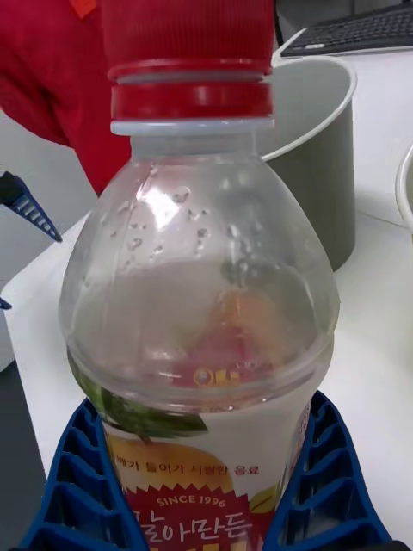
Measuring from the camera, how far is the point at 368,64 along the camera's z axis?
0.753 m

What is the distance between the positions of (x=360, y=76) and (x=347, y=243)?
1.688 ft

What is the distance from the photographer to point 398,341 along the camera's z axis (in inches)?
14.96

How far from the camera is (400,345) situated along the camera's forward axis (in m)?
0.376

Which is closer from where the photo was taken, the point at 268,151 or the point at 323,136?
the point at 323,136

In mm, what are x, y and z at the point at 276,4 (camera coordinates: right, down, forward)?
(424, -1571, 1918)

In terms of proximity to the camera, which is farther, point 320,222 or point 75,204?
point 75,204

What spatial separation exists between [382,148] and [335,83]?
0.838ft

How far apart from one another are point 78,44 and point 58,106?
0.159 meters

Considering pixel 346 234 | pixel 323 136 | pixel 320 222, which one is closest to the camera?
pixel 323 136

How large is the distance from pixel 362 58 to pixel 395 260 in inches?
23.88

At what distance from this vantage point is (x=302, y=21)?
6.686 ft

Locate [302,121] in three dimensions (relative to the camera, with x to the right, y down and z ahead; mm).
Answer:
(136, -213, 458)

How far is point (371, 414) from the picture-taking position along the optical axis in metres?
0.346

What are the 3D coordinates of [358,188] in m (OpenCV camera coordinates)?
(0.254, -0.145, 0.549)

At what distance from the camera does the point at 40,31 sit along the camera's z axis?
73.0 centimetres

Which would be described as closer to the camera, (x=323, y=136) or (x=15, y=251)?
(x=323, y=136)

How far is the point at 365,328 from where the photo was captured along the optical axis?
40.6 centimetres

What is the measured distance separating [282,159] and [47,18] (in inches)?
28.86

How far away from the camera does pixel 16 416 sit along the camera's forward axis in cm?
157.0

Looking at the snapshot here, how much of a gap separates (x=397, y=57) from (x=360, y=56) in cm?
9.7

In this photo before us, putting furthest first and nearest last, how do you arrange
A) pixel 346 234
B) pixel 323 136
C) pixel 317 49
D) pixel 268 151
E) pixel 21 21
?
pixel 317 49
pixel 21 21
pixel 268 151
pixel 346 234
pixel 323 136

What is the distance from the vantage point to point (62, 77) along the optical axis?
2.601 feet
